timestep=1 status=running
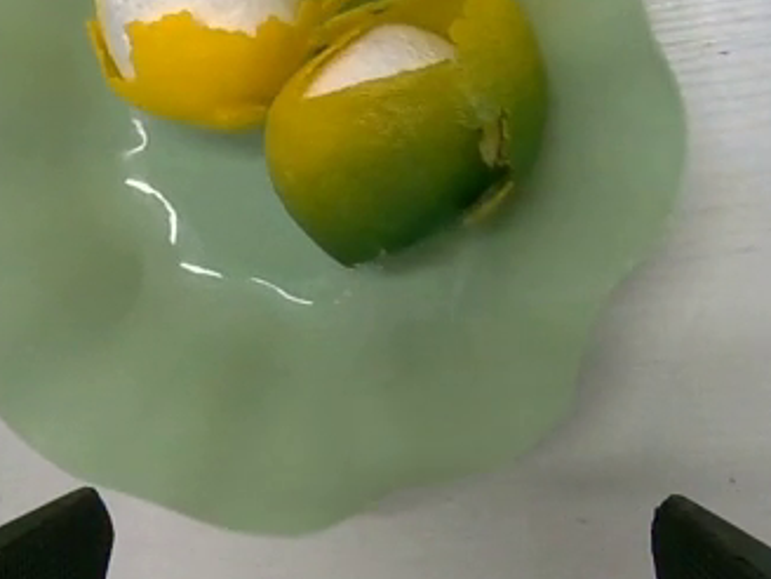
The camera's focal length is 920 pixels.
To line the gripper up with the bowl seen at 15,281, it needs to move 11.7 cm to the left.
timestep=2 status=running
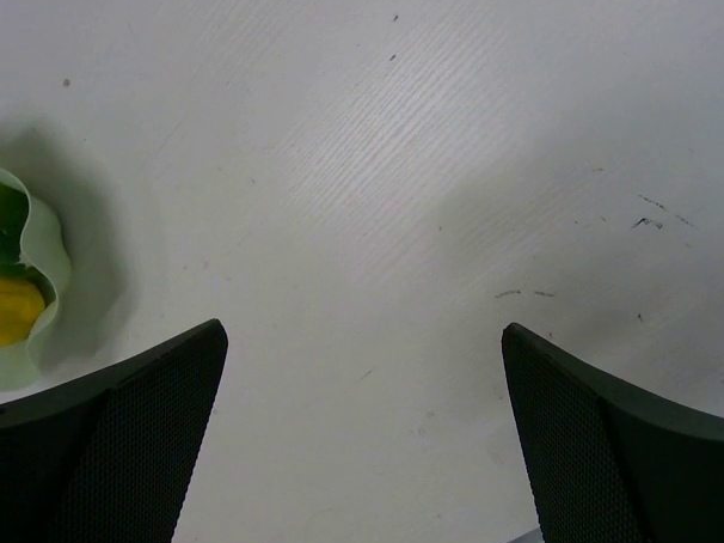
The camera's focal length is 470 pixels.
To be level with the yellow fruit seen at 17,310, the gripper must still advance 14.2 cm.
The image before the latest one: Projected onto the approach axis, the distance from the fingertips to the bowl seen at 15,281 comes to 12.5 cm.
